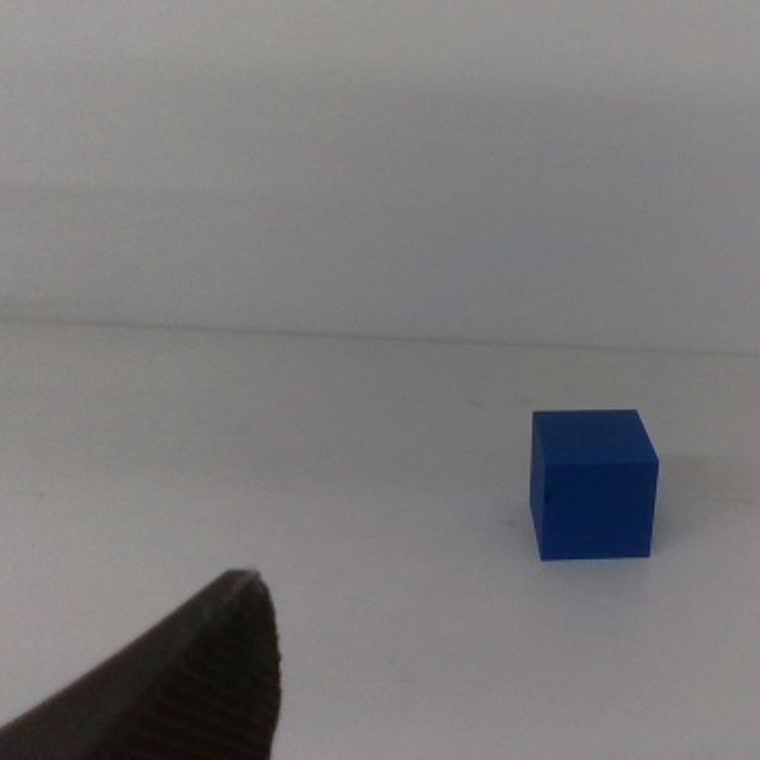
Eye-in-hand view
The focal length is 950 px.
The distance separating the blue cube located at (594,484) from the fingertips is 29.6 centimeters.
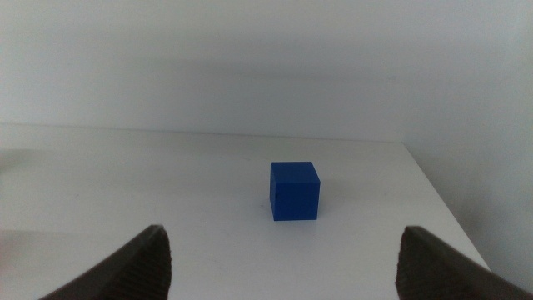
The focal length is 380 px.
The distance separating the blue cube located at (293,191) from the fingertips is 29.8 centimeters.
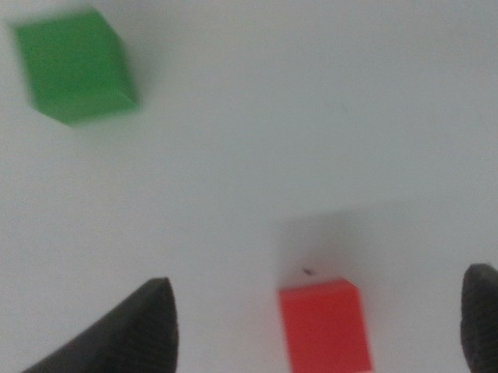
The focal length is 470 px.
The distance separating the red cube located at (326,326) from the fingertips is 15.0 centimeters.
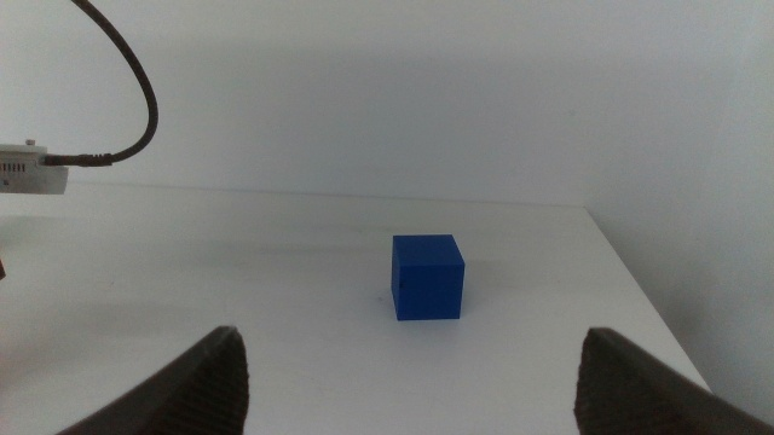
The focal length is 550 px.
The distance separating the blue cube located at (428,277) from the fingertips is 29.7 centimeters.
